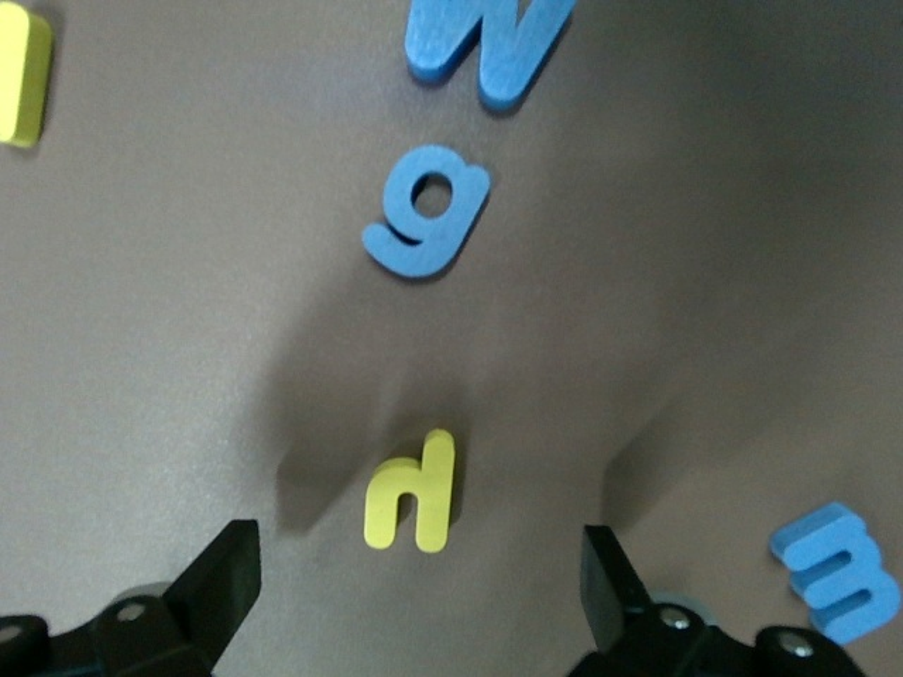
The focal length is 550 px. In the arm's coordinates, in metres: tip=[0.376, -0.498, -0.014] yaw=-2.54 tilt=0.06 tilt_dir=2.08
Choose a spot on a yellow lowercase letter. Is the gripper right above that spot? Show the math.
Yellow lowercase letter: pixel (412, 491)
Going straight down, the gripper lands at: (421, 551)
Offset right in the picture ≈ -0.001 m
Offset up in the picture ≈ 0.025 m
Picture right, in the arm's axes = (cos(yaw), sin(yaw)) = (cos(-2.54), sin(-2.54)) = (-0.824, -0.566)
Picture up, in the arm's axes = (-sin(yaw), cos(yaw)) = (0.566, -0.824)
Move = offset right × picture right + offset up × picture up = -0.001 × (-0.824, -0.566) + 0.025 × (0.566, -0.824) = (0.015, -0.020) m
Target = tip + move = (0.376, -0.498) + (0.015, -0.020) = (0.391, -0.518) m
Length of the move = √(0.015² + (-0.020)²) = 0.025 m
Lined up (within 0.02 m)? 0.025 ≥ 0.02, so no
